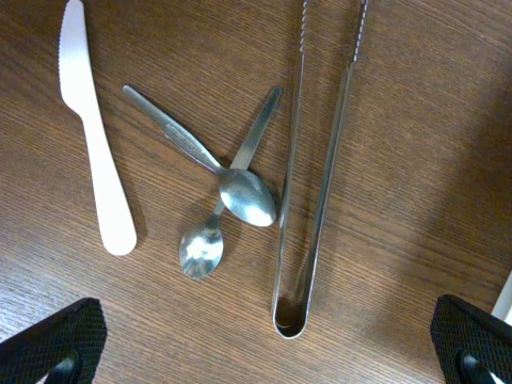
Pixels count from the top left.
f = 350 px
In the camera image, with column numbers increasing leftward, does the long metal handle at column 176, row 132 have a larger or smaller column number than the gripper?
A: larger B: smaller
A

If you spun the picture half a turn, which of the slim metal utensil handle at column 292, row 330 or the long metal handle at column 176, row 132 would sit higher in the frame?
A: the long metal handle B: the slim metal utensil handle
B

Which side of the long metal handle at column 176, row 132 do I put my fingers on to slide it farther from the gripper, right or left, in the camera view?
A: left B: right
B

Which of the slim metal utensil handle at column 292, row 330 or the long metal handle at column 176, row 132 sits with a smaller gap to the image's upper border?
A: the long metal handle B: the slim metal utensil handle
A

